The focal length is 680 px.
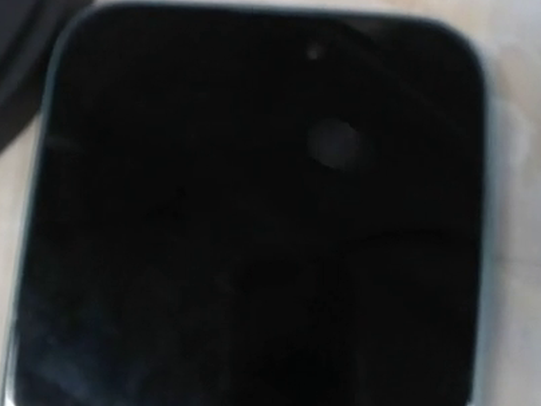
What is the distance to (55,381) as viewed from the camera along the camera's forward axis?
3.87 inches

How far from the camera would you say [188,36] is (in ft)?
0.355

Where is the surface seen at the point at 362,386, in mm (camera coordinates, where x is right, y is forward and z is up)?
(13, 98, -26)

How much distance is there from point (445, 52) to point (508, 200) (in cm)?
2.6

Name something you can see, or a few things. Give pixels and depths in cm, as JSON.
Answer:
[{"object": "black phone", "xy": [251, 251], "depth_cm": 10.1}]

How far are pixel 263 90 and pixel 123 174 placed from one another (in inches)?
1.00

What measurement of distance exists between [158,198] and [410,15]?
0.163 ft

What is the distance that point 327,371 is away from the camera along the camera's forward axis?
3.86 inches

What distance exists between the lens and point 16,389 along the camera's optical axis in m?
0.098

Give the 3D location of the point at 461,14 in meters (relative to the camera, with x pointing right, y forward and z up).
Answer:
(0.034, 0.116, 0.033)

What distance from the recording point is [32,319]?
100 mm

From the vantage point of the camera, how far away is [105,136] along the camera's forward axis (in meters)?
0.105

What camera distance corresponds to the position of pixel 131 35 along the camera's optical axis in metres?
0.108

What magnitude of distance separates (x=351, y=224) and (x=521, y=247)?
30mm

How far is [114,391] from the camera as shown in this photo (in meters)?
0.098
